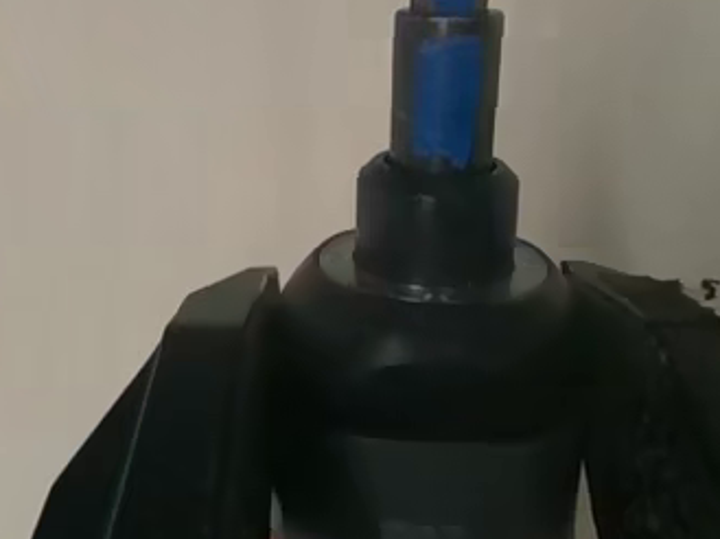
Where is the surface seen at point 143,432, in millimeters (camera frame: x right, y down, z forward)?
(-17, 13, 70)

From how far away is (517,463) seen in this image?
8.2 centimetres

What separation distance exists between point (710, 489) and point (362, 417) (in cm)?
3.1

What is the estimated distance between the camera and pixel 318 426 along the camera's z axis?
84 millimetres

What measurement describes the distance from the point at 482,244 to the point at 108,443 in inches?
1.51

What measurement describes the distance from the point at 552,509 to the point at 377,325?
0.03 meters

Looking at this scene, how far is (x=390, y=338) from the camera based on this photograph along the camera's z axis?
81 millimetres

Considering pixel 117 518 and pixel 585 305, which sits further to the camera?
pixel 585 305

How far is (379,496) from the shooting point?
3.26 inches

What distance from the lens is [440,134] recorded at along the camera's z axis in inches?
3.17

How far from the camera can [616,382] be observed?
0.272 feet

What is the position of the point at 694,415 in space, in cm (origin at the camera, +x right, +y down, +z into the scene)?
(2.6, 1.1, 6.9)

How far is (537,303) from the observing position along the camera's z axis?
85 mm

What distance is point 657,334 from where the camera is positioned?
7.7 cm

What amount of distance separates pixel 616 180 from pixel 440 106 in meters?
0.08

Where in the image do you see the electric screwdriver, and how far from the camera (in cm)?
(419, 432), 8.0 cm
